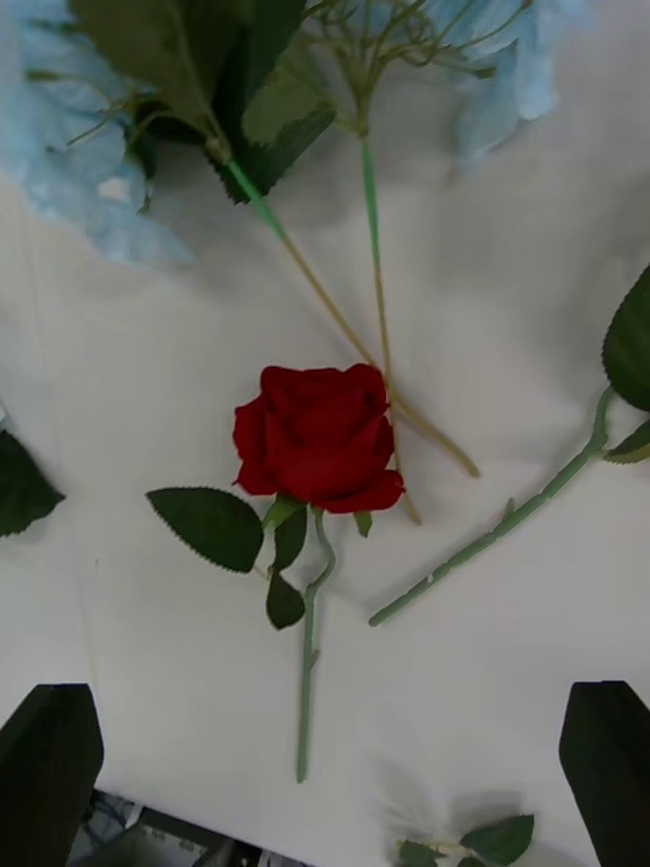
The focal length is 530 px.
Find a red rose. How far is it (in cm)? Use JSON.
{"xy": [332, 440], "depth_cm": 24.3}
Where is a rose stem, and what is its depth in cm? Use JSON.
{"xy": [513, 516], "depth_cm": 28.3}
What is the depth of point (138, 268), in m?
0.319
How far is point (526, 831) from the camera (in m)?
0.325
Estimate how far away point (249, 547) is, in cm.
28.7
